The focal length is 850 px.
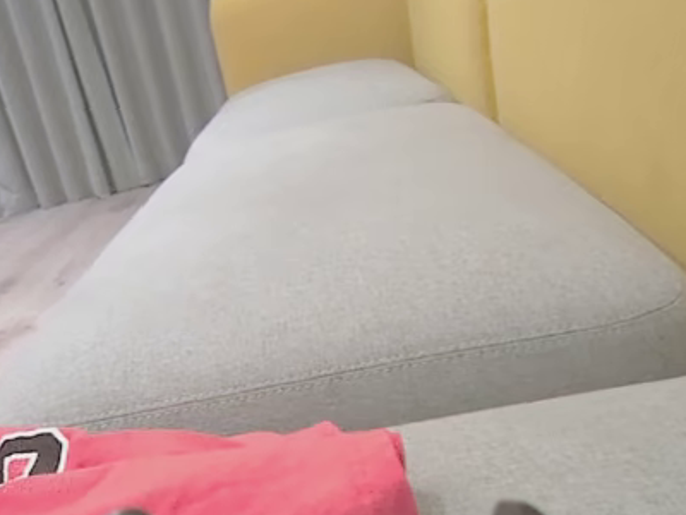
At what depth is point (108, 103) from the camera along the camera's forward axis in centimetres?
364.8

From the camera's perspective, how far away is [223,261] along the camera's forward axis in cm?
75.1

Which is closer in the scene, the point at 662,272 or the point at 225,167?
the point at 662,272

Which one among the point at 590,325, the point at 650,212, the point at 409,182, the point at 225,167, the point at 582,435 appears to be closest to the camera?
the point at 582,435

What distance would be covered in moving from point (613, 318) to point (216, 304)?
0.947 feet

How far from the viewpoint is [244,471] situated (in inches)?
11.65

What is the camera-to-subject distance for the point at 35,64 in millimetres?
3595

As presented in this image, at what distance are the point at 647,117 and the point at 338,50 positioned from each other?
211.3cm

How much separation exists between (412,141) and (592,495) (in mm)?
875

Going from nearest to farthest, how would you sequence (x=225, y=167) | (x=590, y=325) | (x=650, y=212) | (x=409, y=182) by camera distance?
(x=590, y=325) < (x=650, y=212) < (x=409, y=182) < (x=225, y=167)

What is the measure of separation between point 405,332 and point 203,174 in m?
0.749

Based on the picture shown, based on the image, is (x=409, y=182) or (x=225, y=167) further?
(x=225, y=167)

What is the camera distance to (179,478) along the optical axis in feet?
0.980

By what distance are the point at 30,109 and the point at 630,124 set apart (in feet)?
10.535

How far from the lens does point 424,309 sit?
59.4 centimetres

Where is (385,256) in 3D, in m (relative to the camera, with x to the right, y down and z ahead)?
(0.032, 0.001, 0.679)

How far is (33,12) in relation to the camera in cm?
354.9

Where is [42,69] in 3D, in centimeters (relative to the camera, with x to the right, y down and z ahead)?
(-120.7, -73.4, 359.8)

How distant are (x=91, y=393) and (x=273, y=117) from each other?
1.268 meters

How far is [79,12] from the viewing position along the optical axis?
3.559 metres

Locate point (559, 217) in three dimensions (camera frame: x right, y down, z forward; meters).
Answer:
(0.178, -0.030, 0.730)

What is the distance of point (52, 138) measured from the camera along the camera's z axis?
3.664 metres
